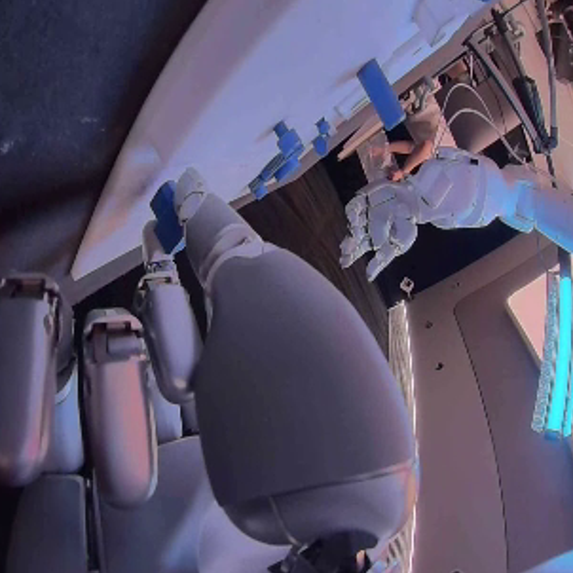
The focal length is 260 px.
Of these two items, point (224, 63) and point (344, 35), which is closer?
point (224, 63)

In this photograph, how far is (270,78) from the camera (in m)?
0.082

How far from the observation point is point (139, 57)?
5.6 cm

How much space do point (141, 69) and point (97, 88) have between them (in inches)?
0.59

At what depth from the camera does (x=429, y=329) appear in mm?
2596

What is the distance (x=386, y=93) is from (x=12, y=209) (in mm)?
196

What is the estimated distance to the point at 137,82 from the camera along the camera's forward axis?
0.063 metres

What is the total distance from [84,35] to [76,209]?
0.075 m

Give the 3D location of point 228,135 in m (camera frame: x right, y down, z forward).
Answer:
(-0.023, -0.053, 0.103)

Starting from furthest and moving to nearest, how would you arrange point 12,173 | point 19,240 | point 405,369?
1. point 405,369
2. point 19,240
3. point 12,173

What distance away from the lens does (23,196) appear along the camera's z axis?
54 mm

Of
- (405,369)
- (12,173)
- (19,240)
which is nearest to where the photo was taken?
(12,173)

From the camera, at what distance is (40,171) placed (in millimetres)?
55

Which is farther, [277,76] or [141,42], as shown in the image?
[277,76]

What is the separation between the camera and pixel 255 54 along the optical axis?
63 mm

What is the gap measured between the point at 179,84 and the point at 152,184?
0.062m

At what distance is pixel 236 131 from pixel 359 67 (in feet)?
0.311

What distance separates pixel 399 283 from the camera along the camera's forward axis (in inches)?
125.90

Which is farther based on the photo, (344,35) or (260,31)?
(344,35)

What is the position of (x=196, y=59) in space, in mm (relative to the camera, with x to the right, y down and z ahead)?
(-25, -56, 64)

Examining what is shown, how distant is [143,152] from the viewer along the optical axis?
0.086m

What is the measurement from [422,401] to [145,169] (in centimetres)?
238.7

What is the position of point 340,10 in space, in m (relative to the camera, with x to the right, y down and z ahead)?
(0.023, -0.073, 0.068)
